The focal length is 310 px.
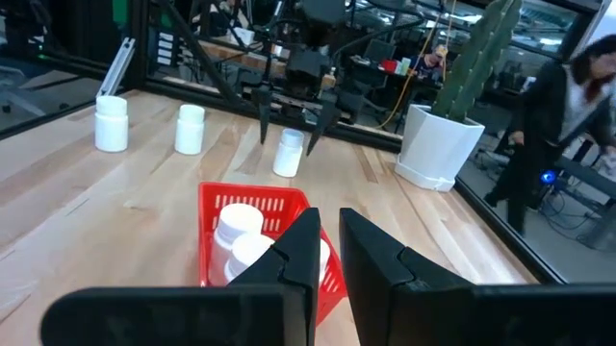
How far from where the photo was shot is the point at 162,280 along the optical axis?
0.275 m

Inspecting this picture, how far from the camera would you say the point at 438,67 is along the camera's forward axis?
3.490 m

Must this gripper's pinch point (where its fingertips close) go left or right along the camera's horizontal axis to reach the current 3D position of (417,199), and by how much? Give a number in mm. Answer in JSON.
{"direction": "right", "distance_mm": 193}

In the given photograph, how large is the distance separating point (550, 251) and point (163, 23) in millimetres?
2840

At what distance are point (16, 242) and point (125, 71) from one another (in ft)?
1.744

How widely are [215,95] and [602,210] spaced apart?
12.210ft

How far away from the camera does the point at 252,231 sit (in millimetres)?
252

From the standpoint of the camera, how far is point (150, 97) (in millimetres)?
697

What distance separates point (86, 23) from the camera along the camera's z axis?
219.1 cm

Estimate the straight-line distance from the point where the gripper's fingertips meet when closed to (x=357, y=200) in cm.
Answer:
40.4

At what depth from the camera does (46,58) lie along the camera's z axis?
700 mm

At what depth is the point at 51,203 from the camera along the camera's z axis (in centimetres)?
32.3

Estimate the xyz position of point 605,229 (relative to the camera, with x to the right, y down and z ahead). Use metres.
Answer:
(2.482, 0.469, 2.553)

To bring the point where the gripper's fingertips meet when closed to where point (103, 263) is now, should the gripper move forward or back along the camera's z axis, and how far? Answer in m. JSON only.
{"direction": "forward", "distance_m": 0.165}

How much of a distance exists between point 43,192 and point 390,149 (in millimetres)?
673

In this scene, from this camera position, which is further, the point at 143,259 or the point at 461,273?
the point at 461,273

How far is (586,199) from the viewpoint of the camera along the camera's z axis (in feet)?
9.758

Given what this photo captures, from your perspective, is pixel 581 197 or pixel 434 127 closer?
pixel 434 127

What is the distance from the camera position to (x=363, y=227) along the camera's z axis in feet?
0.289

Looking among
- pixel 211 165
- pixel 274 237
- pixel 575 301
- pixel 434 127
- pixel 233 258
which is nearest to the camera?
pixel 575 301

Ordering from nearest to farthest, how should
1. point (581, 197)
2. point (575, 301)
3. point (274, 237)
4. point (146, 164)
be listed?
point (575, 301) < point (274, 237) < point (146, 164) < point (581, 197)

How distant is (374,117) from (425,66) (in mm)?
796

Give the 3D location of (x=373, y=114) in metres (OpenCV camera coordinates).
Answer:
(0.800, -0.676, 3.653)

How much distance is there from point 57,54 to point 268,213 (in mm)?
714

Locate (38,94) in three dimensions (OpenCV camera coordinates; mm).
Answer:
(-1944, -567, 2243)

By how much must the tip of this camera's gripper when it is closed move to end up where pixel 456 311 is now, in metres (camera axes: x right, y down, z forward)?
(0.010, 0.000, -0.068)
